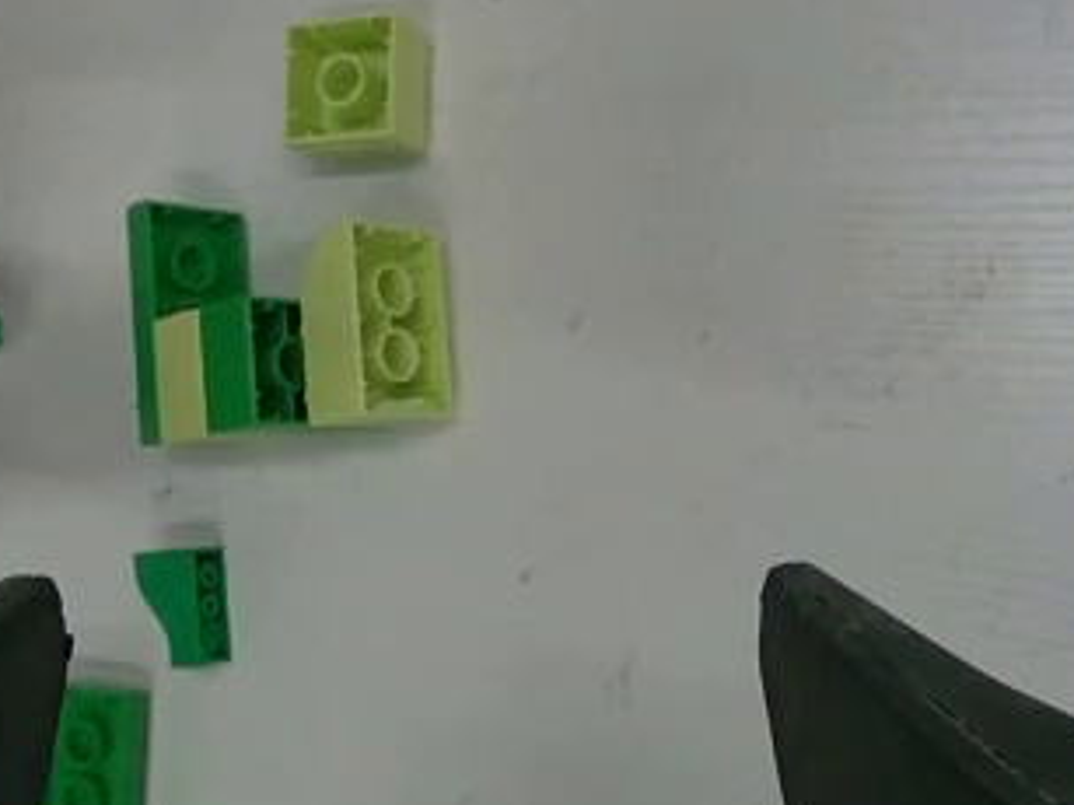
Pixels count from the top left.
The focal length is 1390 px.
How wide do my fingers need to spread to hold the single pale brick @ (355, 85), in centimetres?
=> 3.7 cm
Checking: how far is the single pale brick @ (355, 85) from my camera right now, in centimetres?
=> 35.5 cm
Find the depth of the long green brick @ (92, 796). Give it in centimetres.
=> 37.8 cm
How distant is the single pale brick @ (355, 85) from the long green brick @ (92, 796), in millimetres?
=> 204 mm
